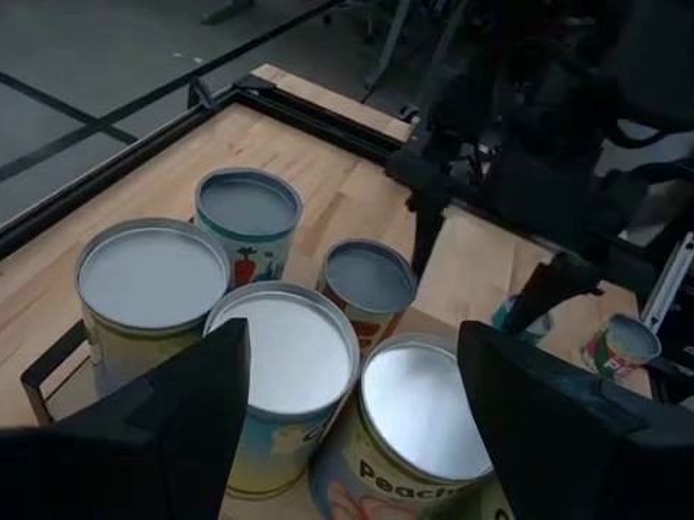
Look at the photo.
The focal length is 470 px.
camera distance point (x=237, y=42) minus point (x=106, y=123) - 1.01 m
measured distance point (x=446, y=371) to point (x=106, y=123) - 2.43 m
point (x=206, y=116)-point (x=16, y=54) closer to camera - point (x=206, y=116)
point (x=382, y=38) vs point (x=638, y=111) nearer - point (x=638, y=111)
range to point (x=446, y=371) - 0.19 m
